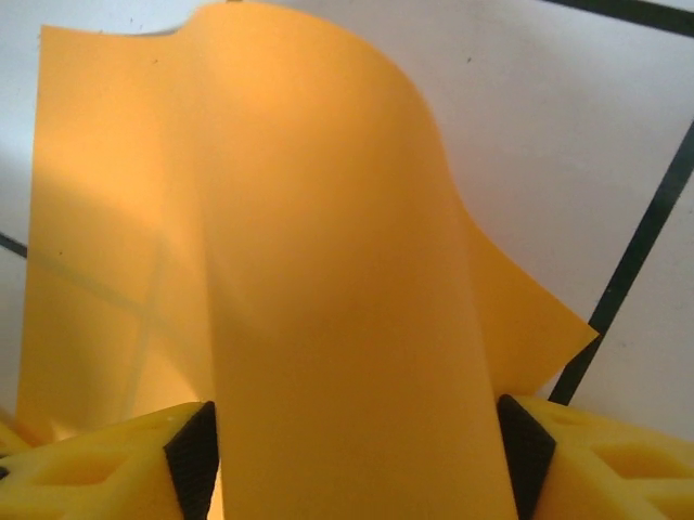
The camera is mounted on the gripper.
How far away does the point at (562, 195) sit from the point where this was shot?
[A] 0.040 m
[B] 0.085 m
[B]
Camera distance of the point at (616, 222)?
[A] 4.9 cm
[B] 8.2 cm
[B]
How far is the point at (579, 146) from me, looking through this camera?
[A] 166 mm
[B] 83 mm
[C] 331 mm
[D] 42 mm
[B]
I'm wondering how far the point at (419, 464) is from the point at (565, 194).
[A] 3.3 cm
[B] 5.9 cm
[B]
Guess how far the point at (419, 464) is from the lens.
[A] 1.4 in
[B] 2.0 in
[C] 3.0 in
[C]
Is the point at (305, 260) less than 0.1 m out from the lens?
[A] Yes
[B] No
[A]
